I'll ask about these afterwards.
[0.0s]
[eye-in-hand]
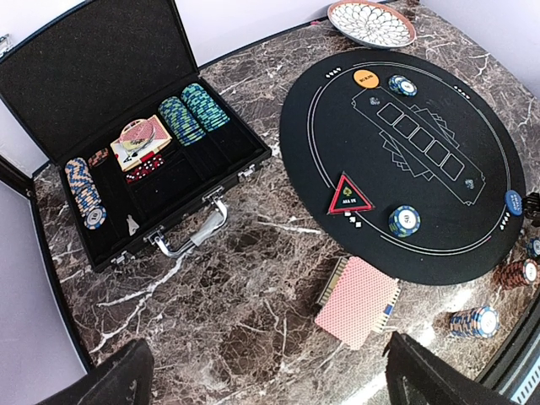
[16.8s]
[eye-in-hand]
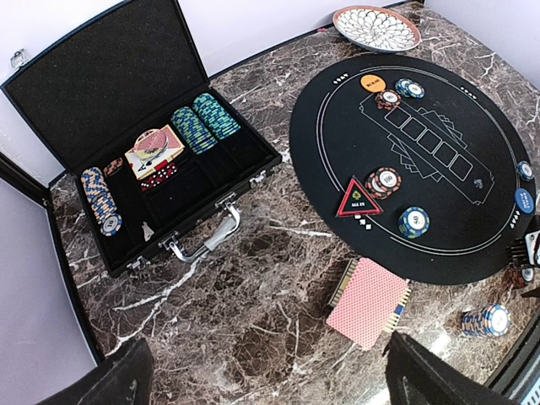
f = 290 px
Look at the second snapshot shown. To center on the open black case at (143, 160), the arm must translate left.
